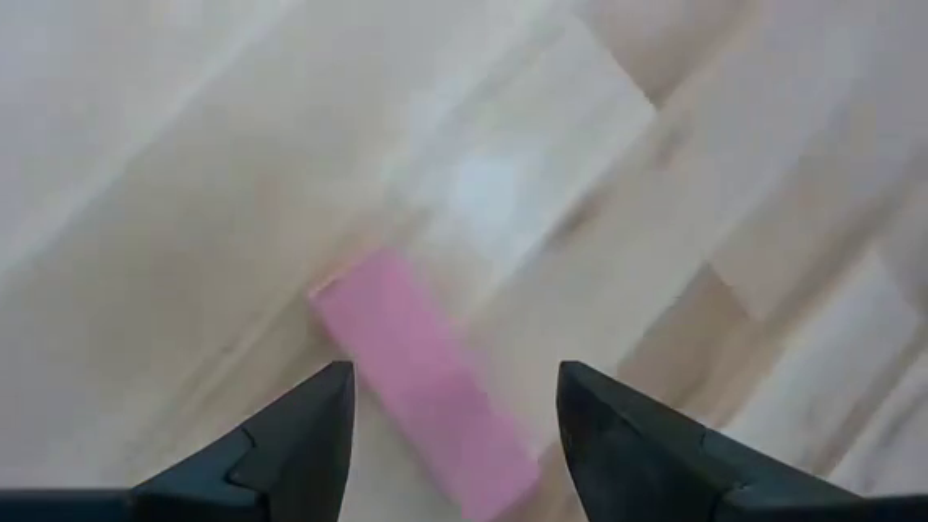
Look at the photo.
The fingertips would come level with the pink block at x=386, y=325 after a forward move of 0.031 meters.
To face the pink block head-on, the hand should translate 0.017 meters to the left and 0.001 meters up.
